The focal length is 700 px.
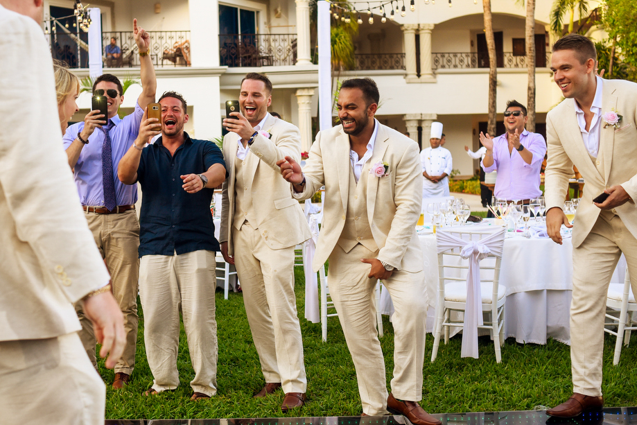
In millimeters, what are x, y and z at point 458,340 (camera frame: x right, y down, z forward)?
(1285, 1182, 6596)

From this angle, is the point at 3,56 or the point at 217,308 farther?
the point at 217,308

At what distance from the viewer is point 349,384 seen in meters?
5.20

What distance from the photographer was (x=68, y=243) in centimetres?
182

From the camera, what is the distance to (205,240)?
16.0 ft

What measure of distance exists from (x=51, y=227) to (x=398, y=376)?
115 inches

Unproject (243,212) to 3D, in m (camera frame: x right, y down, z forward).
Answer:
(-0.52, 0.00, 4.86)

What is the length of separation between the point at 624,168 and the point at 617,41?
17.7 meters

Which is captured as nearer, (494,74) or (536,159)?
(536,159)

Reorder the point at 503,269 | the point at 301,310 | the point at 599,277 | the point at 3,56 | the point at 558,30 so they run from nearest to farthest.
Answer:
the point at 3,56 → the point at 599,277 → the point at 503,269 → the point at 301,310 → the point at 558,30

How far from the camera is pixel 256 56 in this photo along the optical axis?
24.0 m

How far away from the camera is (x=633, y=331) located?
6706 millimetres

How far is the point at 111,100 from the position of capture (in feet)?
16.7

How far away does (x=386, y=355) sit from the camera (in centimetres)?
605

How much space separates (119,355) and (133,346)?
375cm

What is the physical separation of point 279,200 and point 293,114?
2073 centimetres

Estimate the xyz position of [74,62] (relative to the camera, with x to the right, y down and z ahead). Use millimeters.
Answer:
(-7934, -4895, 22397)

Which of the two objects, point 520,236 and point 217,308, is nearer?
point 520,236

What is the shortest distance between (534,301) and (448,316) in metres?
0.76

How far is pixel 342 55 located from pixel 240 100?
62.0ft

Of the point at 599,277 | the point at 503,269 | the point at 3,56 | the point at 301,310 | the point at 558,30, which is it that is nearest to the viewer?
the point at 3,56

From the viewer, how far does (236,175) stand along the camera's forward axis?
16.1 feet

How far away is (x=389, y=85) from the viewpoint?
26.7 metres
